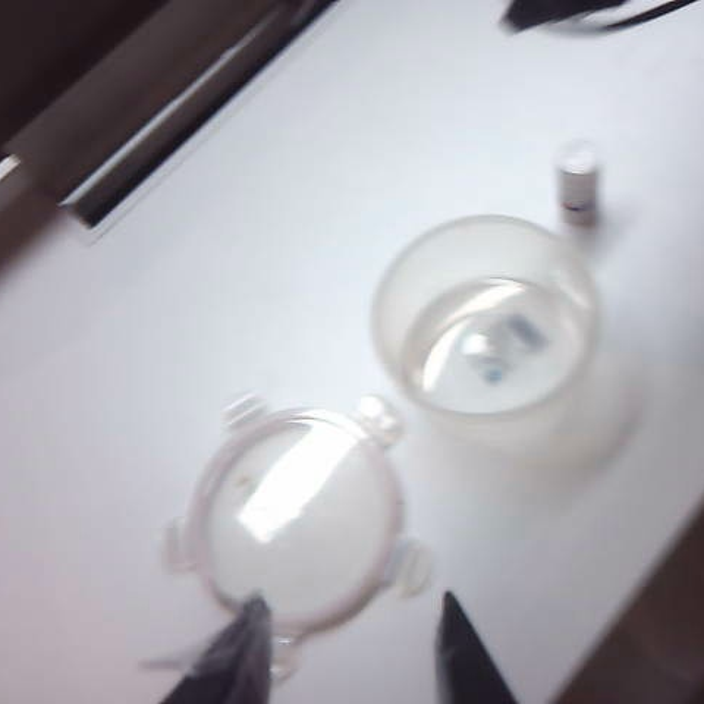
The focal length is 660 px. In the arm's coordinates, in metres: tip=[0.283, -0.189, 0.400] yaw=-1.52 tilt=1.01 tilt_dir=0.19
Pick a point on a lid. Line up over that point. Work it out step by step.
Lid: pixel (295, 517)
Where the gripper would land: (530, 694)
Offset right in the picture ≈ -0.164 m
Offset up in the picture ≈ 0.112 m
Picture right, in the arm's axes = (cos(yaw), sin(yaw)) = (cos(-1.52), sin(-1.52)) = (0.051, -0.999)
Picture up, in the arm's axes = (-sin(yaw), cos(yaw)) = (0.999, 0.051)
Move = offset right × picture right + offset up × picture up = -0.164 × (0.051, -0.999) + 0.112 × (0.999, 0.051) = (0.104, 0.170) m
Target = tip + move = (0.283, -0.189) + (0.104, 0.170) = (0.387, -0.019) m
Distance to move = √(0.104² + 0.170²) = 0.199 m
Lined up already (within 0.02 m)? 0.199 ≥ 0.02, so no
